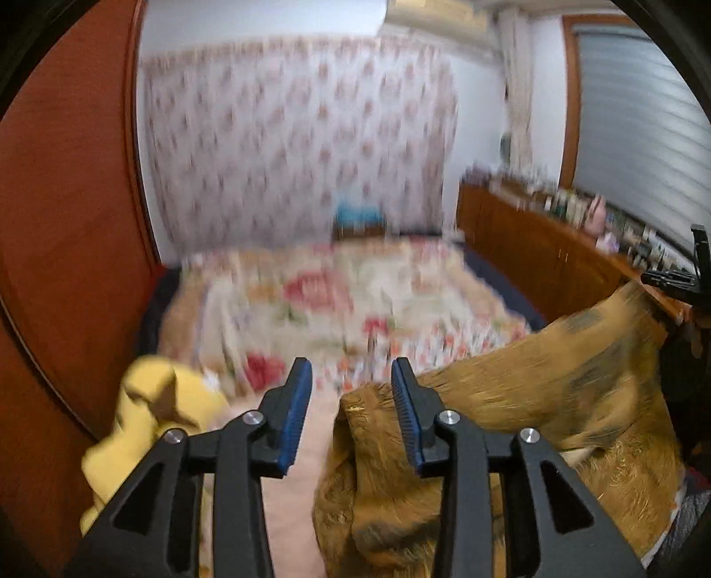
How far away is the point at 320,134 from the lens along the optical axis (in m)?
1.619

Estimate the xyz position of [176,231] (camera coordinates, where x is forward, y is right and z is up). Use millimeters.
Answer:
(1677, -1308, 472)

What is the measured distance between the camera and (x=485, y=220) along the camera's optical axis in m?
1.866

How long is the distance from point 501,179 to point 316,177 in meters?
1.322

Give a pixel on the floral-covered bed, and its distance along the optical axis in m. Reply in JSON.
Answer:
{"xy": [320, 303], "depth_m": 0.975}

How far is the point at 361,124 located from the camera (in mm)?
1634

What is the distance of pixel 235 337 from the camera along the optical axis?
30.64 inches

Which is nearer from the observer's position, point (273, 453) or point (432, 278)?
point (273, 453)

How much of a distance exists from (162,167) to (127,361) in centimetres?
148.5

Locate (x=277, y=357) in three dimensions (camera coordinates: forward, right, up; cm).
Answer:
(73.8, -21.3, -17.5)

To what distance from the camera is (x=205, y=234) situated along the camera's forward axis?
5.772ft

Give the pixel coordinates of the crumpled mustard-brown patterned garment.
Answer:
(511, 423)

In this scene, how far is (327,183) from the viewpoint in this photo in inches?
71.45

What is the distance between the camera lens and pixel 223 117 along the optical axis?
53.66 inches

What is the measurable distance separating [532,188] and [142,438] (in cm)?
201.4

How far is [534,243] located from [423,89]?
1.340m

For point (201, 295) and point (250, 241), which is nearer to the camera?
point (201, 295)

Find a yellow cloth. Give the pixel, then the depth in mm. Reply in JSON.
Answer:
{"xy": [147, 423], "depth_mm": 287}

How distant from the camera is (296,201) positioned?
5.976 feet

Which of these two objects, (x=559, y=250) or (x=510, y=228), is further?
(x=510, y=228)
